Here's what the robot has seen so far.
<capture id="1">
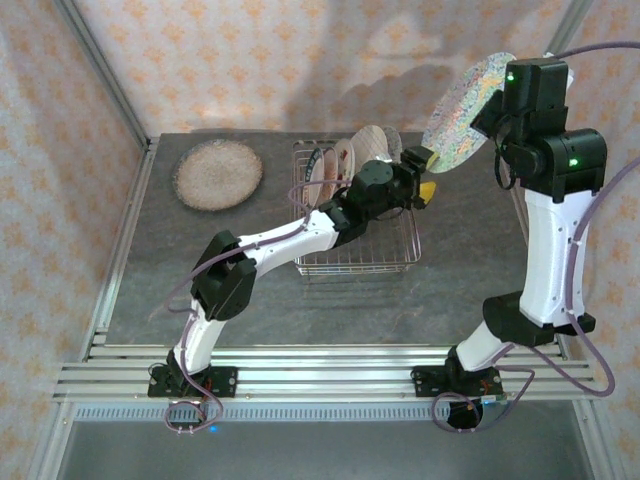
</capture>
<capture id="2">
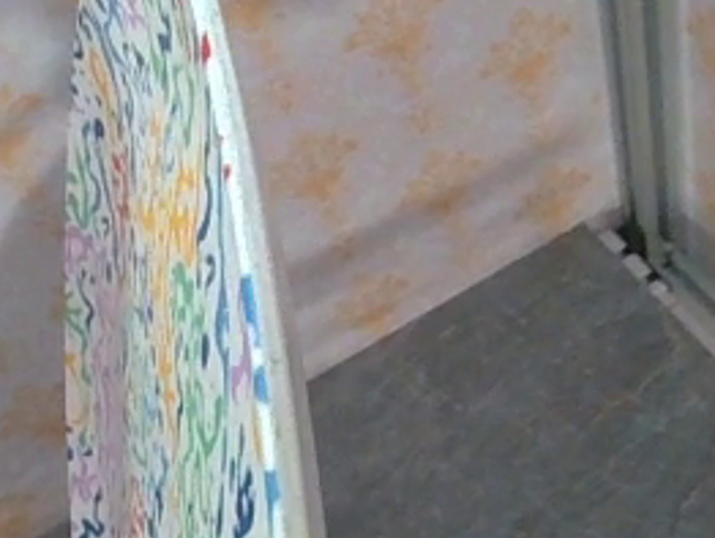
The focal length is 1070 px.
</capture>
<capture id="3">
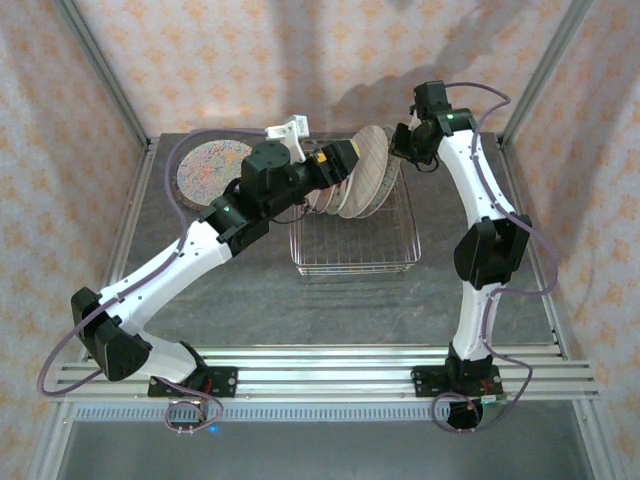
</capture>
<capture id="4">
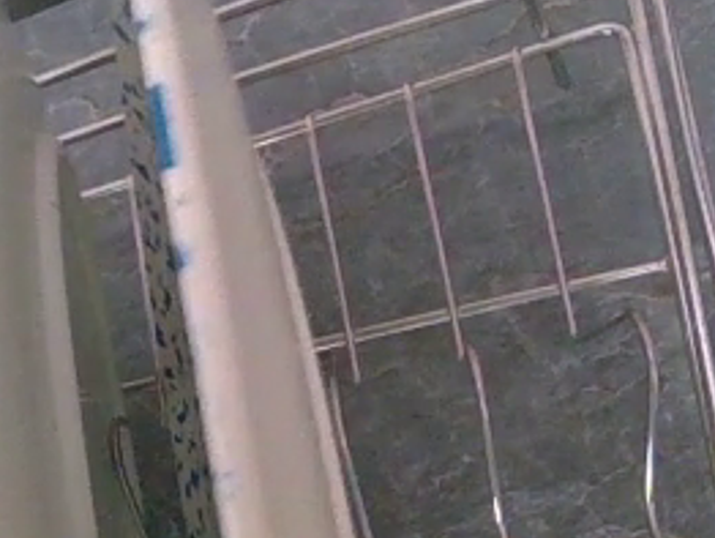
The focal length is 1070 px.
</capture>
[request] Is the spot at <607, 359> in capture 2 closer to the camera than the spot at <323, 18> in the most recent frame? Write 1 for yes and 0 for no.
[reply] 0
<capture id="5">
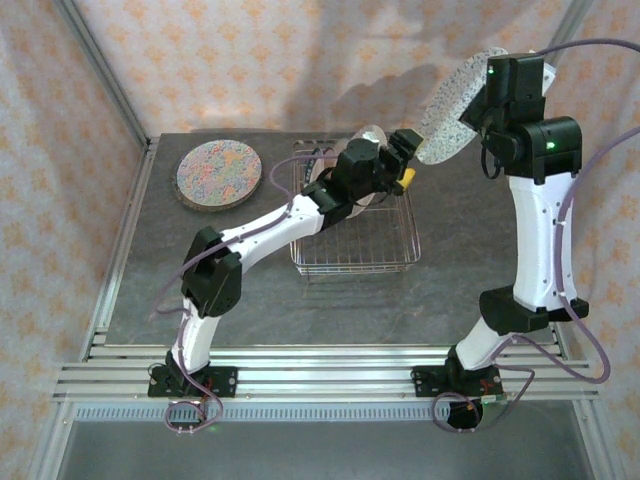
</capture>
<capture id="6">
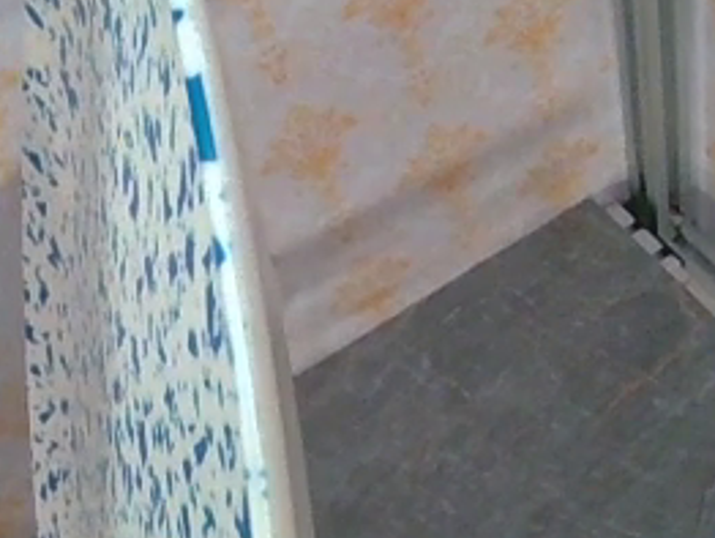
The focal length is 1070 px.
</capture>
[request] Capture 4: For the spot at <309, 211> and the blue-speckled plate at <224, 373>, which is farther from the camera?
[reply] the spot at <309, 211>
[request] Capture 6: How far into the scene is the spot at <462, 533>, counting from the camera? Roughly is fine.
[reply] 23 inches
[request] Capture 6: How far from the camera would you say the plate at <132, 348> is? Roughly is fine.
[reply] 7 inches
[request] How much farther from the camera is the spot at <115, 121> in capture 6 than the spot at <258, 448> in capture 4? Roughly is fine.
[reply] 4 inches
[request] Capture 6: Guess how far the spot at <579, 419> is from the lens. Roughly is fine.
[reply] 24 inches
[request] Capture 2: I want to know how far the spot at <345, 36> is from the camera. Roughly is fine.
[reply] 23 inches
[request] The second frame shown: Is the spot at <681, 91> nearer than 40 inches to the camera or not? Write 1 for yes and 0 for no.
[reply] 1
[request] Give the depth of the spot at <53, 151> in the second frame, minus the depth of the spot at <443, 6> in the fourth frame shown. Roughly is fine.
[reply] 9 inches
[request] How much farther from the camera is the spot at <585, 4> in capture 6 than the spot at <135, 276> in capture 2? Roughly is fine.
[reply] 17 inches
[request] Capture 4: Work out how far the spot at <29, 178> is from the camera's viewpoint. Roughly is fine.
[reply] 6 inches
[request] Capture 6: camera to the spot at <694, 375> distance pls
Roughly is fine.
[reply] 24 inches
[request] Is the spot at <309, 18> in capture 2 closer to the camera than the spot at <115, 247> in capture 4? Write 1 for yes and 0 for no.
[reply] 0
